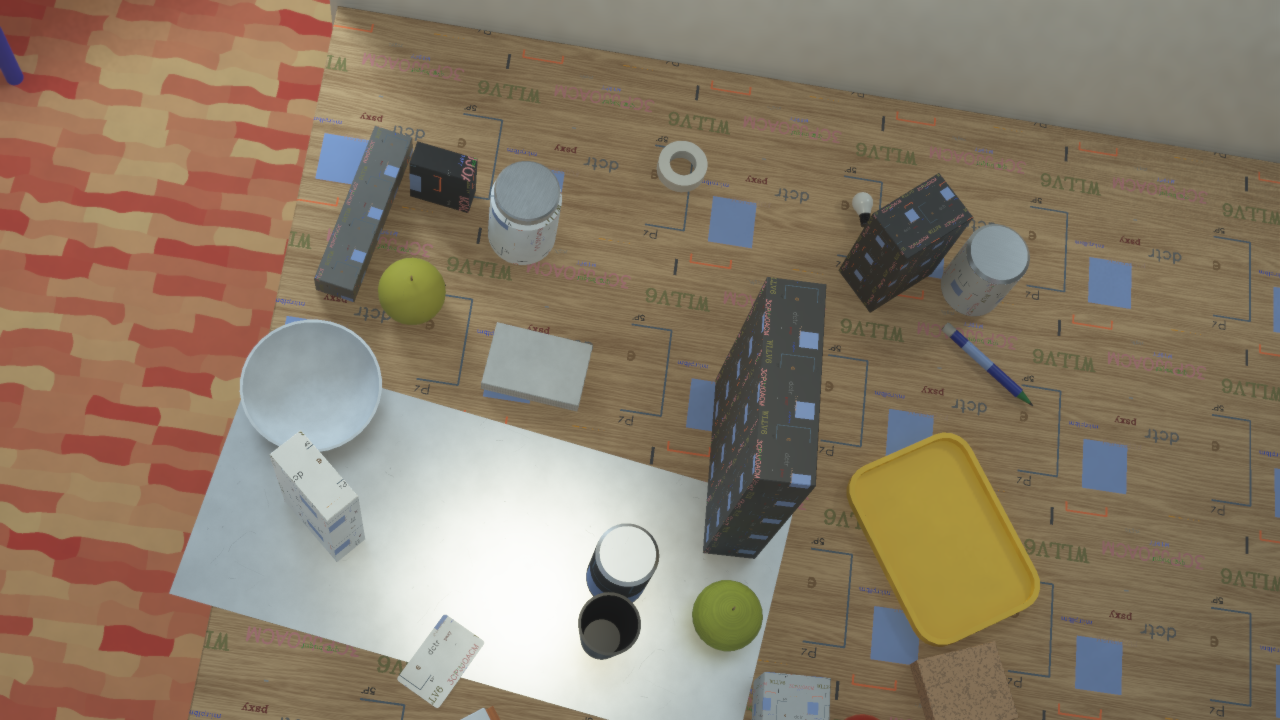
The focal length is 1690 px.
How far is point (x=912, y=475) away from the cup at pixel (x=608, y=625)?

1.3 feet

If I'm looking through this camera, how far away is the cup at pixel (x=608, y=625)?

6.0 feet

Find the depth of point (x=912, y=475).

6.3 feet

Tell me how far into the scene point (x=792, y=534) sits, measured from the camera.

6.2 feet

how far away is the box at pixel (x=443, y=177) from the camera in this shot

6.2 feet

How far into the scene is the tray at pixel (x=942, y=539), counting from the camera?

6.2 feet

